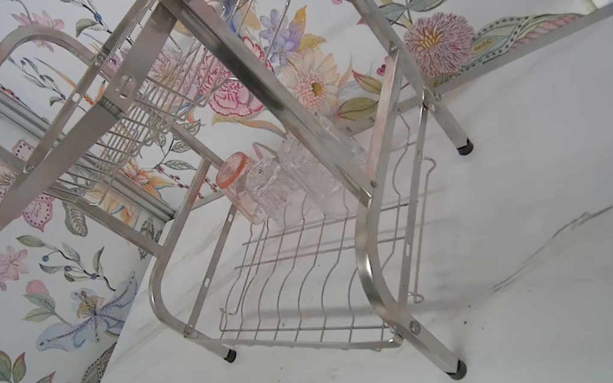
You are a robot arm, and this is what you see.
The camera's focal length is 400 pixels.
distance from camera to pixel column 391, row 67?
37.7 centimetres
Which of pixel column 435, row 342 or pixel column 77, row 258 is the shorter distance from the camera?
pixel column 435, row 342
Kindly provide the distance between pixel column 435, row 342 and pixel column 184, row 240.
63.7 centimetres
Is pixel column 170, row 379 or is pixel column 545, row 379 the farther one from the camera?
pixel column 170, row 379
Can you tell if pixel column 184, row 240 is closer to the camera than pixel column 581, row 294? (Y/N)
N
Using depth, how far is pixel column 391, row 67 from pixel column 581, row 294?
22.8 centimetres
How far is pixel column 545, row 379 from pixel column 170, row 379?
51.4 centimetres
